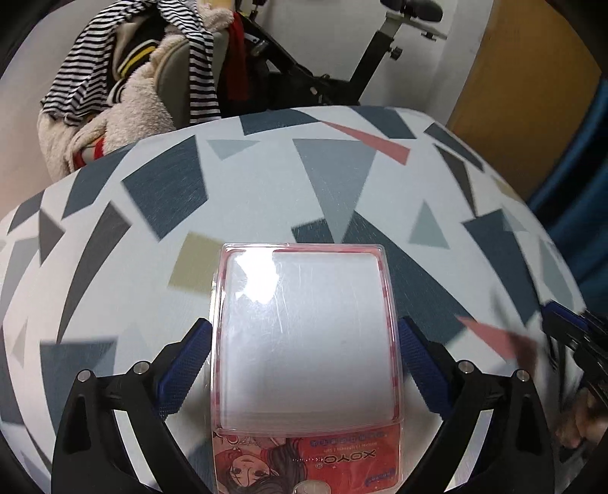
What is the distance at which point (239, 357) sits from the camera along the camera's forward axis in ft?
0.339

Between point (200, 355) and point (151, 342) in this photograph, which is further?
point (151, 342)

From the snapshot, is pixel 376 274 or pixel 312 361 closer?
pixel 312 361

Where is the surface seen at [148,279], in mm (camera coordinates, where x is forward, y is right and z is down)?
(150, -118, 20)

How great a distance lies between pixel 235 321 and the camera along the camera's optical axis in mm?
112

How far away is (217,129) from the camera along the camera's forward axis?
10.33 inches

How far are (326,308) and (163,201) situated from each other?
180 millimetres

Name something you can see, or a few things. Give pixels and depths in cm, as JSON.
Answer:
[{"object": "blister pack", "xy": [306, 342], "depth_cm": 11.0}]

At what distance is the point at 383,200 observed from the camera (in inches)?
8.44

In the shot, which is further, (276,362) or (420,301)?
(420,301)

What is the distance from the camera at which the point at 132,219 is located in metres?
0.177

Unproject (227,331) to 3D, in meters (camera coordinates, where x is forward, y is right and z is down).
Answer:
(0.109, -0.038, 0.040)

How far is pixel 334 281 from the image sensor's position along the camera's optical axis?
0.128m

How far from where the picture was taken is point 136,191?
0.196 meters

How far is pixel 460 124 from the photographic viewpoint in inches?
14.84

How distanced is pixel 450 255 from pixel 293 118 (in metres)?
0.263

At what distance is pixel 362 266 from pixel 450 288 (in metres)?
0.099

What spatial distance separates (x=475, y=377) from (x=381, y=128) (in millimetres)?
341
